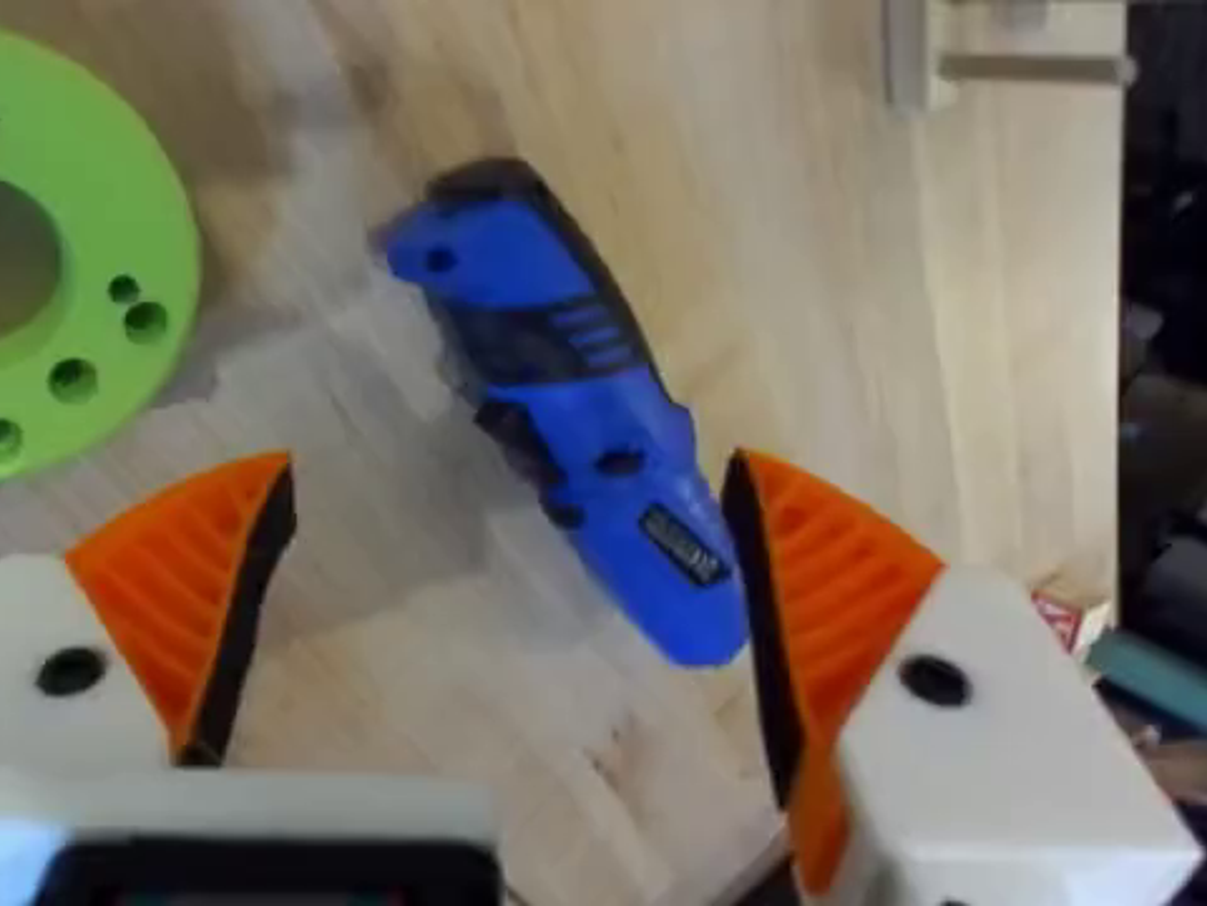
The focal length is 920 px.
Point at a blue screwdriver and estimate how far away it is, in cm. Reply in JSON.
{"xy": [582, 431], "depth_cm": 25.3}
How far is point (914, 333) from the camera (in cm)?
38.5
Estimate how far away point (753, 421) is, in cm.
34.9
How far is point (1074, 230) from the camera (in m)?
0.424
